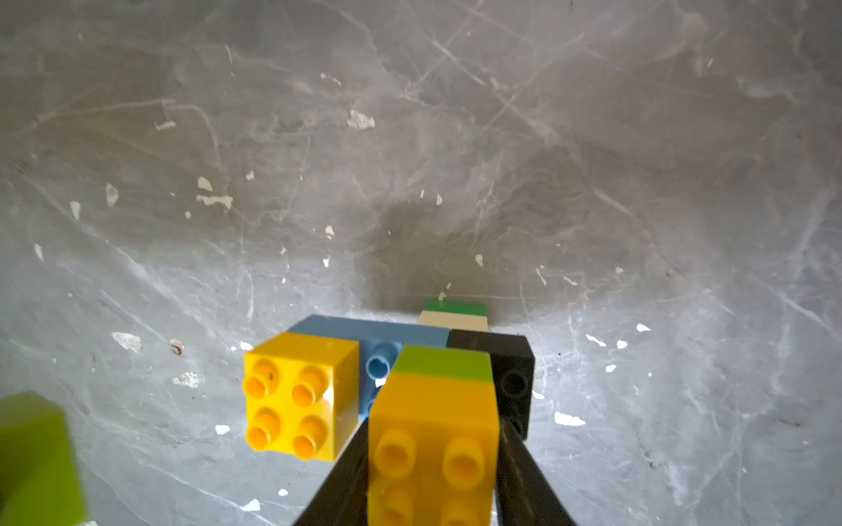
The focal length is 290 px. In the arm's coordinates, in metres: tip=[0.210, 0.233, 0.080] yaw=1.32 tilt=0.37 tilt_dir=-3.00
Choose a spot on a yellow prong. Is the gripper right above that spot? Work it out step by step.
Yellow prong: pixel (395, 453)
Going straight down, the gripper lands at: (433, 431)
Gap right in the picture ≈ -0.006 m
Gap up in the picture ≈ 0.010 m (as if seen from straight overhead; perspective puts the point's pixel below the landing spot)
Picture right, in the arm's axes = (cos(yaw), sin(yaw)) = (cos(1.32), sin(1.32)) = (0.248, 0.969)
Picture up, in the arm's axes = (-sin(yaw), cos(yaw)) = (-0.969, 0.248)
Move = gap right × picture right + gap up × picture up = -0.006 × (0.248, 0.969) + 0.010 × (-0.969, 0.248) = (-0.011, -0.003) m
New position = tip + move = (0.210, 0.233) + (-0.011, -0.003) = (0.199, 0.230) m
Length of the move = √((-0.011)² + (-0.003)²) = 0.011 m
Lined up (within 0.02 m)? 0.011 < 0.02, so yes
